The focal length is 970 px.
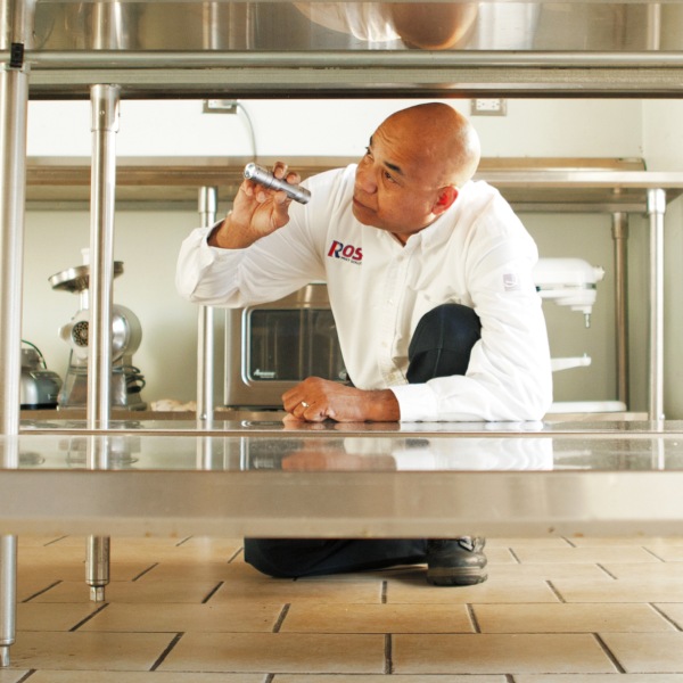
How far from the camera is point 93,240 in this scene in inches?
53.2

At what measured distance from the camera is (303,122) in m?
3.26

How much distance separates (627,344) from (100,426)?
2.41 metres

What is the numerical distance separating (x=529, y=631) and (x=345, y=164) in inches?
67.1

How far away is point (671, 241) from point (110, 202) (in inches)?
83.9

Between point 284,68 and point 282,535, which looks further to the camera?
point 284,68

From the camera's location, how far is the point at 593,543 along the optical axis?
2.01 m

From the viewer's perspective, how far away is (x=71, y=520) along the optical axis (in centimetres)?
59

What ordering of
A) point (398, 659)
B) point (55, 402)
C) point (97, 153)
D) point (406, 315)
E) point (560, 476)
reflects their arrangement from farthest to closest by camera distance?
point (55, 402) > point (406, 315) > point (97, 153) > point (398, 659) > point (560, 476)

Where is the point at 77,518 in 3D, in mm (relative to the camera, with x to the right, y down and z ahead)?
(-160, 107, 591)

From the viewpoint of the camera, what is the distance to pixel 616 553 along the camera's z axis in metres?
1.86

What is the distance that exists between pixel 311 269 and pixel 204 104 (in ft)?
5.19

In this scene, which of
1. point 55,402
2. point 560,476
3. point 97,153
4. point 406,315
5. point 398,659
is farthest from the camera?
point 55,402

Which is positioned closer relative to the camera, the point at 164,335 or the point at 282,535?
the point at 282,535

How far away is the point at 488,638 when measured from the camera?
3.99 feet

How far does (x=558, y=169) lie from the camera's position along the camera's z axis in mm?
2707

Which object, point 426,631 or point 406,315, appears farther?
point 406,315

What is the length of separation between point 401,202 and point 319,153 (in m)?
1.72

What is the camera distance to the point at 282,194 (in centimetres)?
130

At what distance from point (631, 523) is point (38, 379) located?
2.53 m

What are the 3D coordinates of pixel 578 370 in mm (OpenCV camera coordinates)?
(778, 95, 3197)

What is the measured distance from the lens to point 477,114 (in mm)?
3221

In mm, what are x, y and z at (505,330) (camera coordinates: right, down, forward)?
(245, -16, 1452)
